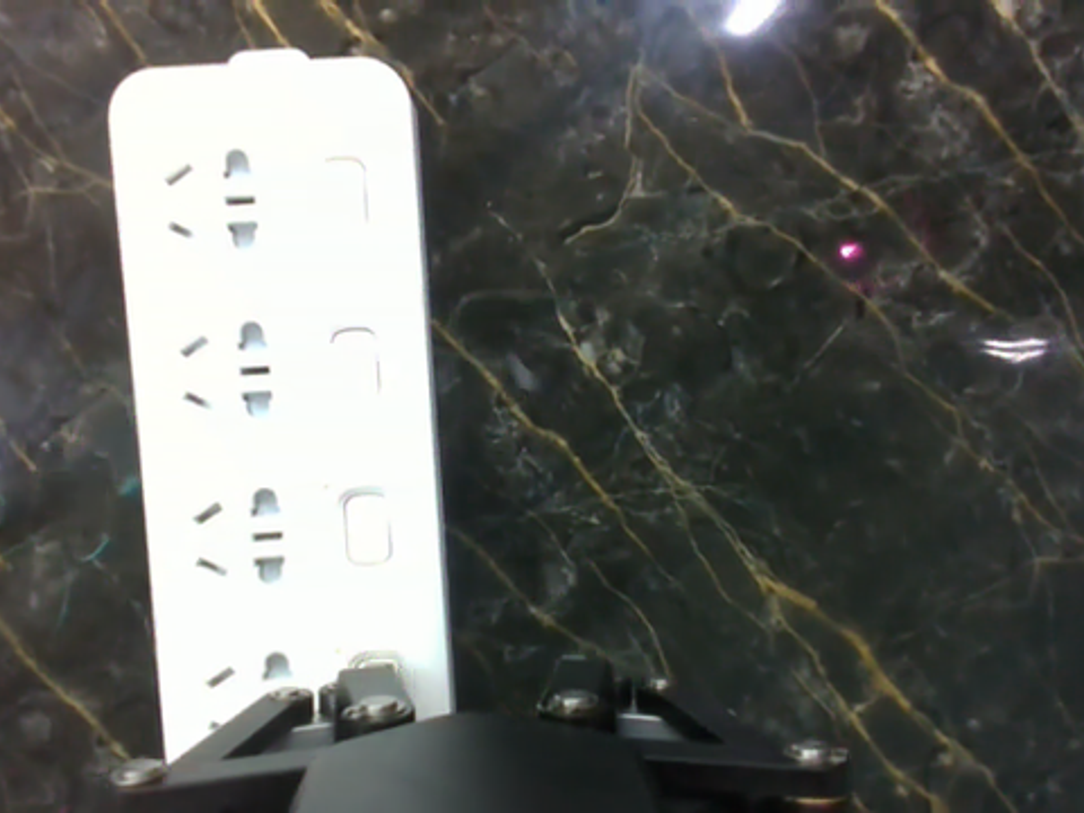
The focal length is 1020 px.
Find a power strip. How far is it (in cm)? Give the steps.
Location: (265, 143)
Edge pixels: (136, 411), (429, 386)
Span in pixels = sqrt((429 - 136)^2 + (411 - 386)^2) = 294 px
Real span ≈ 7.1 cm
Distance = focal length * real span / span in pixels = 1020 * 7.1 / 294 = 24.6 cm
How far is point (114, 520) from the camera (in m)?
0.275
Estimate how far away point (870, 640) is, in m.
0.280
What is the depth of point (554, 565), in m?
0.278
